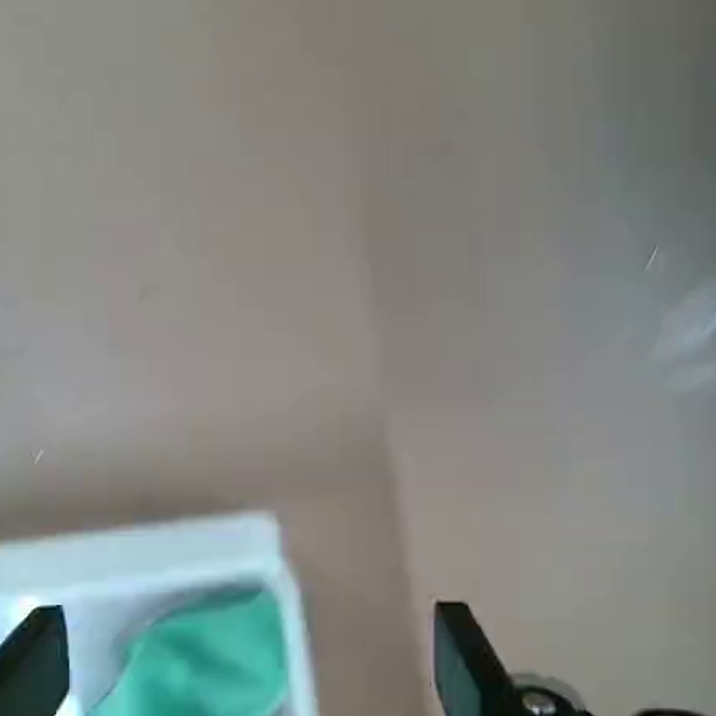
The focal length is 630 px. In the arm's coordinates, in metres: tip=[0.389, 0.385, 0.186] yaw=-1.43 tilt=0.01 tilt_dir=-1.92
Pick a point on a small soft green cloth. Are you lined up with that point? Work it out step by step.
Small soft green cloth: at (197, 695)
Where the gripper would land: (272, 449)
Offset right in the image ≈ -0.041 m
Offset up in the image ≈ -0.123 m
Image right, in the arm's axes = (cos(yaw), sin(yaw)) = (cos(-1.43), sin(-1.43)) = (0.140, -0.990)
Image up, in the arm's axes = (-sin(yaw), cos(yaw)) = (0.990, 0.140)
Move = offset right × image right + offset up × image up = -0.041 × (0.140, -0.990) + (-0.123) × (0.990, 0.140) = (-0.128, 0.023) m
Goal = tip + move = (0.389, 0.385) + (-0.128, 0.023) = (0.261, 0.408) m
Distance to move = √((-0.128)² + 0.023²) = 0.130 m
Lined up (within 0.02 m)? 0.130 ≥ 0.02, so no
